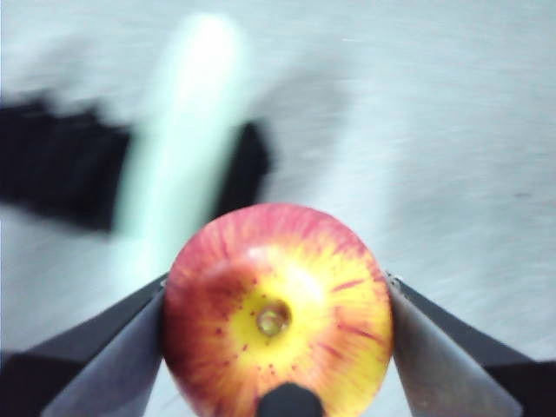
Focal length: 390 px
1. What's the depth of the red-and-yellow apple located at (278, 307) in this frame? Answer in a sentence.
The red-and-yellow apple located at (278, 307) appears at a camera distance of 10.1cm.
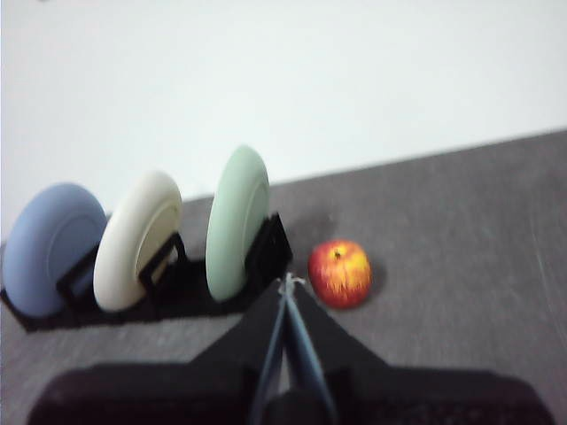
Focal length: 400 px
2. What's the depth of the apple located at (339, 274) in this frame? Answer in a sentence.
The apple located at (339, 274) appears at a camera distance of 42.5cm.
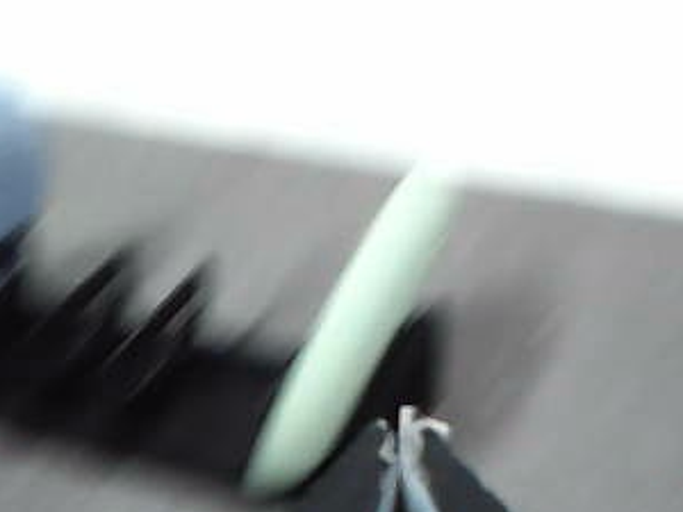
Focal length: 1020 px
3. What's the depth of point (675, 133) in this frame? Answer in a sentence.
Point (675, 133) appears at a camera distance of 79.6cm.
